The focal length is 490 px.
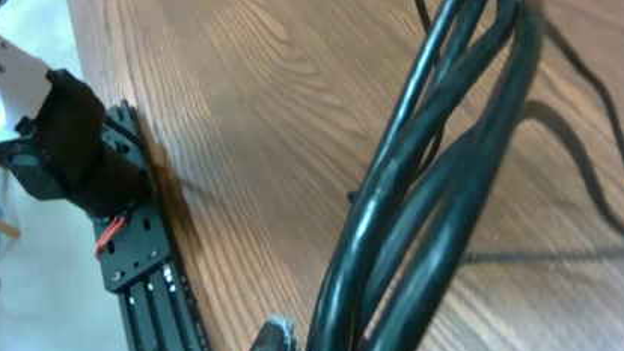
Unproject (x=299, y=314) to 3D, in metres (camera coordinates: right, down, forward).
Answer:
(-0.010, 0.108, 0.384)

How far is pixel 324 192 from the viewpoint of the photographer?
1.429ft

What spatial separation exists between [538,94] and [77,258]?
1583 mm

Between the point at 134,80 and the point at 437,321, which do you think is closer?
the point at 437,321

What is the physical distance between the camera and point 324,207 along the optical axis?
42.8 cm

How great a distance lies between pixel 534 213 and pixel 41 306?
5.329 ft

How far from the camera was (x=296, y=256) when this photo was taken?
0.411m

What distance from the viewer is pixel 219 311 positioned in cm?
41.1

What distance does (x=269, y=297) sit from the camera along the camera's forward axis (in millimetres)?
401

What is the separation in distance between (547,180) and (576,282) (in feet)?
0.267

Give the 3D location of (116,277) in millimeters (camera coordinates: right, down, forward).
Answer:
(-170, 89, 432)

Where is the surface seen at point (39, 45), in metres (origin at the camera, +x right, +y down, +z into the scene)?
(-1.289, -0.616, 2.343)

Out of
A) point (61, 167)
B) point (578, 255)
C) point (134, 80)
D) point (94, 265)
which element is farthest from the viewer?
point (94, 265)

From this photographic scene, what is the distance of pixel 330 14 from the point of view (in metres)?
0.563

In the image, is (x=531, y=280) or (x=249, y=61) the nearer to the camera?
(x=531, y=280)

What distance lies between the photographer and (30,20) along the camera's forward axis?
2.560 metres

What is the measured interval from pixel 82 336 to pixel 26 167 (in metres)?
1.250

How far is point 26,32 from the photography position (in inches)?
98.75

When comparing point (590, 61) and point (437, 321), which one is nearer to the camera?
point (437, 321)

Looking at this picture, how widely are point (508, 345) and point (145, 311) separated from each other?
0.934 ft

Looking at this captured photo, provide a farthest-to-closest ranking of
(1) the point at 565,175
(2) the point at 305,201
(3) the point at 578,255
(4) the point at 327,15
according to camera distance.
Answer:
1. (4) the point at 327,15
2. (2) the point at 305,201
3. (1) the point at 565,175
4. (3) the point at 578,255

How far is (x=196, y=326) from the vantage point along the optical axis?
15.69 inches

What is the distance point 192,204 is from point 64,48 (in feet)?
7.002
